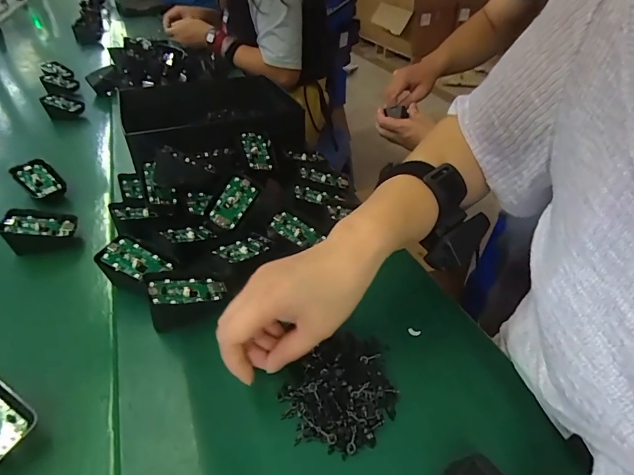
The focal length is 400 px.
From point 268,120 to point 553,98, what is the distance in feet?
1.19

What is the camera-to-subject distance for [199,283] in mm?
365

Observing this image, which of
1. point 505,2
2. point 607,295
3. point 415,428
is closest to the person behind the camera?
point 607,295

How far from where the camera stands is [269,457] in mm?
293

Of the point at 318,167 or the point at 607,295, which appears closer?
the point at 607,295

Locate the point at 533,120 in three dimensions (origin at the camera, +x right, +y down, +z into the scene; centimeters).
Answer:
(14.0, -7.6, 25.7)

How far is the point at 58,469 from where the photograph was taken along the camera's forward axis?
27.4 centimetres

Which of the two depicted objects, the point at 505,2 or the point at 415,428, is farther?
the point at 505,2

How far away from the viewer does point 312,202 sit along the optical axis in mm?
459

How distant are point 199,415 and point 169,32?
969 millimetres

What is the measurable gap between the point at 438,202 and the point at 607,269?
163 millimetres

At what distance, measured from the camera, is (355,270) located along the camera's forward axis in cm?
28.1

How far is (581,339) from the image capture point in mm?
178

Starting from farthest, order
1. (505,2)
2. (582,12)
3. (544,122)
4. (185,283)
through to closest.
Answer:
(505,2) > (185,283) > (544,122) > (582,12)

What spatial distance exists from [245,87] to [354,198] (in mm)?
291

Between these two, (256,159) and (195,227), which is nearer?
(195,227)

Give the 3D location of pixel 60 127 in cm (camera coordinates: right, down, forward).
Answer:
(-46.0, -19.7, 71.3)

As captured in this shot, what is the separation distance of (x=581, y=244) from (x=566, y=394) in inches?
2.92

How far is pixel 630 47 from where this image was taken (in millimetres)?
163

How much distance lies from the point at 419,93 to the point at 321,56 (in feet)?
2.59

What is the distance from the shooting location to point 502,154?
0.31m

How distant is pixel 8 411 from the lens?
10.80 inches

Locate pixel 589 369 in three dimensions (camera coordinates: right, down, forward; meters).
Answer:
(0.119, 0.058, 0.174)
